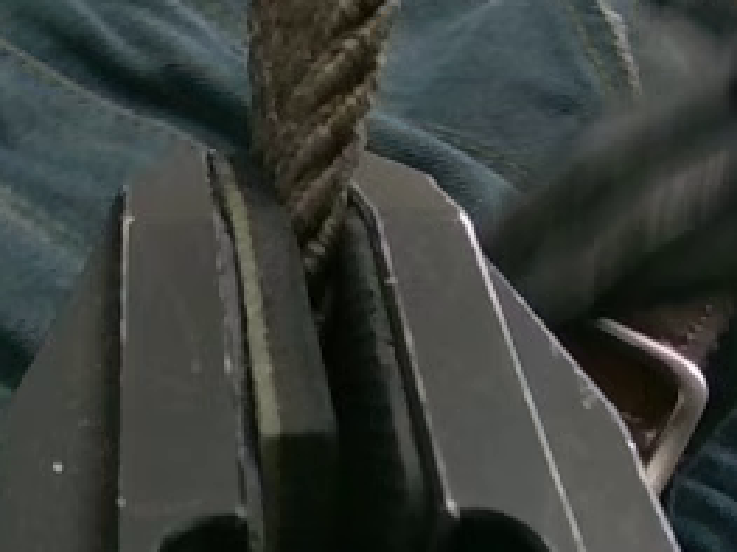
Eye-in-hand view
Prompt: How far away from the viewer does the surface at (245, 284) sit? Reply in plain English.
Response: The z-distance from the camera to the surface at (245, 284) is 70 mm.

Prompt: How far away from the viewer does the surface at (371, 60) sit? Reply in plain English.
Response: The z-distance from the camera to the surface at (371, 60) is 76 mm.

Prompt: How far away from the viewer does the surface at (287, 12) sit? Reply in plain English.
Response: The z-distance from the camera to the surface at (287, 12) is 81 mm.

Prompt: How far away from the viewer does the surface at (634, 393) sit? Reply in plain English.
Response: The z-distance from the camera to the surface at (634, 393) is 182 mm.

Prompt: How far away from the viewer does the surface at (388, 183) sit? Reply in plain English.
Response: The z-distance from the camera to the surface at (388, 183) is 79 mm.

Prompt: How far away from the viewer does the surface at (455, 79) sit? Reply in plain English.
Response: The z-distance from the camera to the surface at (455, 79) is 287 mm.

